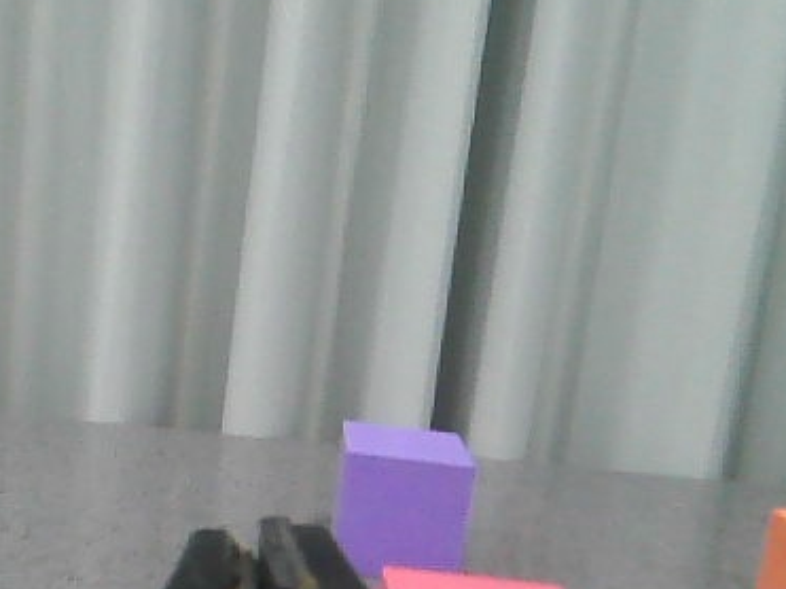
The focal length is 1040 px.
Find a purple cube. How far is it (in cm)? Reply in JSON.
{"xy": [405, 490], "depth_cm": 48.8}
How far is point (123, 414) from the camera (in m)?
0.73
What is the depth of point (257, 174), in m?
0.70
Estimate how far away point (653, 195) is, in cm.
73.0
